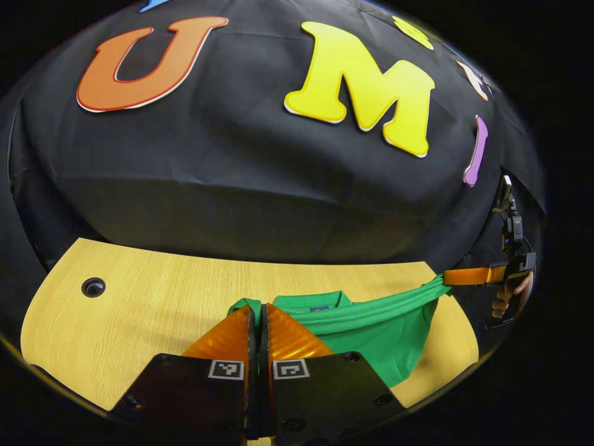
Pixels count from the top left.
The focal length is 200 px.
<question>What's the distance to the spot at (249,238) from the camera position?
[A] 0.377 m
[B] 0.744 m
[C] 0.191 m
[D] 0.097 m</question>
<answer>[A] 0.377 m</answer>
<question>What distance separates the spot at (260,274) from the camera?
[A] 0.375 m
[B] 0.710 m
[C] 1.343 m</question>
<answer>[A] 0.375 m</answer>
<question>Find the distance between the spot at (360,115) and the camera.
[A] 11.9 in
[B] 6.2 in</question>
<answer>[A] 11.9 in</answer>
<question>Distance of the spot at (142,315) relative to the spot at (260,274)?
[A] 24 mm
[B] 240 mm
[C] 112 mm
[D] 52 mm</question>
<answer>[B] 240 mm</answer>
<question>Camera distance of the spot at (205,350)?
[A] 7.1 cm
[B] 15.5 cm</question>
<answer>[A] 7.1 cm</answer>
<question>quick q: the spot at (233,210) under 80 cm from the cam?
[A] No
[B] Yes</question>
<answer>[B] Yes</answer>
